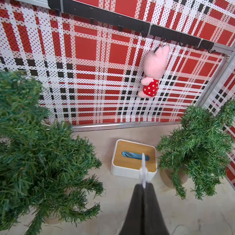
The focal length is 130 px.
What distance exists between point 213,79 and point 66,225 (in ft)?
2.900

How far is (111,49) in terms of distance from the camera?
0.501 m

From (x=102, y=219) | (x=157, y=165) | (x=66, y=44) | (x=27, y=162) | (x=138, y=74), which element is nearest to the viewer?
(x=27, y=162)

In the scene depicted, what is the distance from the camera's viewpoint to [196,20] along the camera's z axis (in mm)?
462

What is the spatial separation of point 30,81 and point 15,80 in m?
0.013

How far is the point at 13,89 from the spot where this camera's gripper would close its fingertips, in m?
0.175

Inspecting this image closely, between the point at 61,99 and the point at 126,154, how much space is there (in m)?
0.352

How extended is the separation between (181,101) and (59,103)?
654 millimetres

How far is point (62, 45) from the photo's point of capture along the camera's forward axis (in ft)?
1.545

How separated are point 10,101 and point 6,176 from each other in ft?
0.448

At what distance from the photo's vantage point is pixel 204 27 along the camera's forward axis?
482 millimetres

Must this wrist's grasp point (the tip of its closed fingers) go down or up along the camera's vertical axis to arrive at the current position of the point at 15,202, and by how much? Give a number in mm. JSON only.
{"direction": "down", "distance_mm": 69}

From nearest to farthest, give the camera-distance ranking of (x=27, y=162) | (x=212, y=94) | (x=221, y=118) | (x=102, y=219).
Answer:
(x=27, y=162), (x=221, y=118), (x=102, y=219), (x=212, y=94)

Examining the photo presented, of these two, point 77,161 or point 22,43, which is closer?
point 77,161

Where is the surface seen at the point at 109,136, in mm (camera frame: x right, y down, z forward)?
(-30, 86, 667)

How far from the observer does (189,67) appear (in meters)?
0.604

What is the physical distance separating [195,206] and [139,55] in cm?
60.6

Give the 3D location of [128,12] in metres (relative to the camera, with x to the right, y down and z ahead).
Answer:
(0.038, -0.318, 0.424)

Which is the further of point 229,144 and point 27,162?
point 229,144

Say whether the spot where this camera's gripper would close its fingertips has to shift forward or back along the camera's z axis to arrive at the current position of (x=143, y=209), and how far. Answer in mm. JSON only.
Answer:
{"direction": "back", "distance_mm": 24}

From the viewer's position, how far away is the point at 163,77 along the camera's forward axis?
0.622 meters

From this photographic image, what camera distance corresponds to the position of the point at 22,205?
25.1 cm

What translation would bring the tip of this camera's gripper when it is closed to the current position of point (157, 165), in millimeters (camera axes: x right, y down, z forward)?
(144, 130, 421)

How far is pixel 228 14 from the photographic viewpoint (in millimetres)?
459

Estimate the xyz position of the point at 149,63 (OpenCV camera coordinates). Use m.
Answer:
(0.119, -0.183, 0.464)

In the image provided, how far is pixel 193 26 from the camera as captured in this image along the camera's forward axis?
47.6 centimetres
